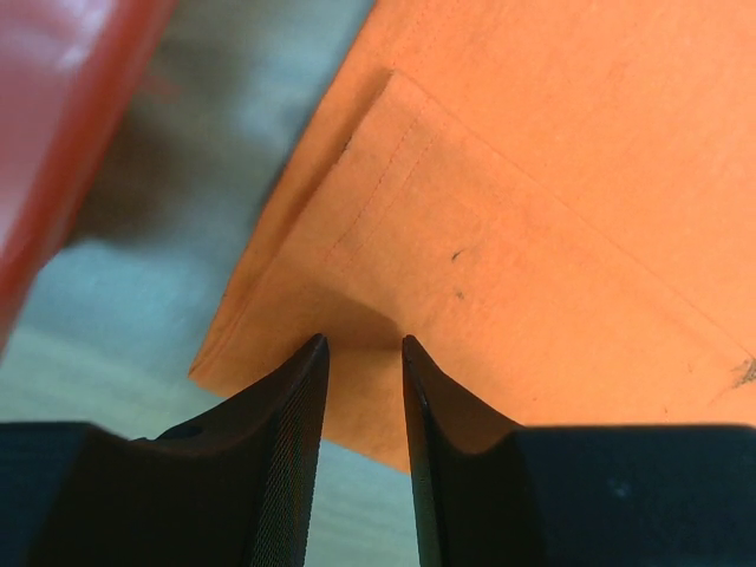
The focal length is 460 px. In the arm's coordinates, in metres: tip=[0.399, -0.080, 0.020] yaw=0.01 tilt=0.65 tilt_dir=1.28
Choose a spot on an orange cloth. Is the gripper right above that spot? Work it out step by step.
Orange cloth: pixel (618, 106)
Where the gripper would land: (358, 341)
Offset right in the image ≈ 0.086 m
Offset up in the image ≈ 0.075 m
Image right, in the arm's axes = (cos(yaw), sin(yaw)) = (cos(0.01), sin(0.01)) = (1.000, 0.010)
Image up, in the arm's axes = (-sin(yaw), cos(yaw)) = (-0.010, 1.000)
Move = offset right · image right + offset up · image up = 0.086 · (1.000, 0.010) + 0.075 · (-0.010, 1.000) = (0.085, 0.076) m
Goal = tip + move = (0.399, -0.080) + (0.085, 0.076) = (0.484, -0.004) m
Distance to move = √(0.085² + 0.076²) = 0.114 m
Lined up (within 0.02 m)? 0.114 ≥ 0.02, so no
